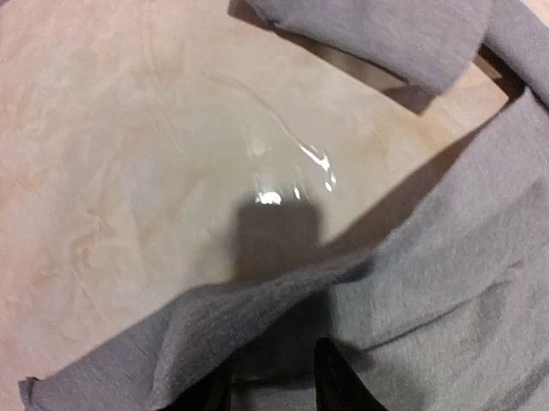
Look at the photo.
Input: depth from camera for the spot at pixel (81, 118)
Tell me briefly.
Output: About 0.125 m from the camera.
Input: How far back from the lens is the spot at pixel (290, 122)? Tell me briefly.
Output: It's about 0.125 m away.
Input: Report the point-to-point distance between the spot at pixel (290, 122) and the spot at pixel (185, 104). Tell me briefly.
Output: Best guess: 0.049 m.
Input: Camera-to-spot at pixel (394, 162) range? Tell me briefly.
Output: The camera is 0.123 m from the spot at pixel (394, 162).
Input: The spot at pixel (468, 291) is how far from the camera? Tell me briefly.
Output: Close to 0.110 m.
